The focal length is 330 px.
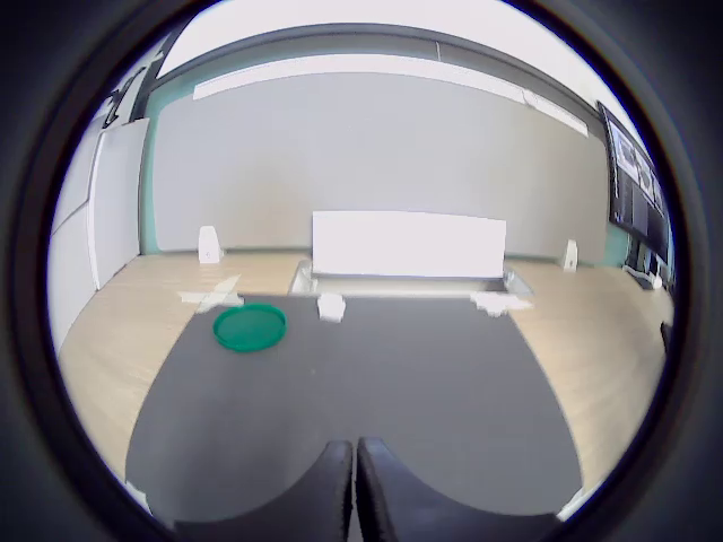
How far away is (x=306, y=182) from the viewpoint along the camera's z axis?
45.7 cm

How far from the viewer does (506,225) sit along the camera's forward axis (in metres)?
0.49

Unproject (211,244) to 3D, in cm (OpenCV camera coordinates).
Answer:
(-26.3, -6.1, 48.9)

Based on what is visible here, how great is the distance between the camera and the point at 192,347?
283 mm

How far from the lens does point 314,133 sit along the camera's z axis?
424 millimetres

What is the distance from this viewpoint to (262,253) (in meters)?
0.53

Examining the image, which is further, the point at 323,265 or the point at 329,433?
the point at 323,265

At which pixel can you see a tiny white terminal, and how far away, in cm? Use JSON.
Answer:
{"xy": [330, 308], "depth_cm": 36.3}

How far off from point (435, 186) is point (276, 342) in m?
0.32

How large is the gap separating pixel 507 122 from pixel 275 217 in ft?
1.38

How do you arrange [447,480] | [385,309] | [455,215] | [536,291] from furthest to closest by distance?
[455,215], [536,291], [385,309], [447,480]

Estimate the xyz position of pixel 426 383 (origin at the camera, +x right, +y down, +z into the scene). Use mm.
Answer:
(53, 89, 261)

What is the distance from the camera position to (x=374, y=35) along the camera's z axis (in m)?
0.36

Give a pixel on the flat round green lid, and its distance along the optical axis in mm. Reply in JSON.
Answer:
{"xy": [250, 328], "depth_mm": 325}

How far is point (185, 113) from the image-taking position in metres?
0.38

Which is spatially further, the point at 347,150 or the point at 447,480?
the point at 347,150

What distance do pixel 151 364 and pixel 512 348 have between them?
0.39m

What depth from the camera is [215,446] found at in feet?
0.57

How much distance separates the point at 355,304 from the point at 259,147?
0.28 m
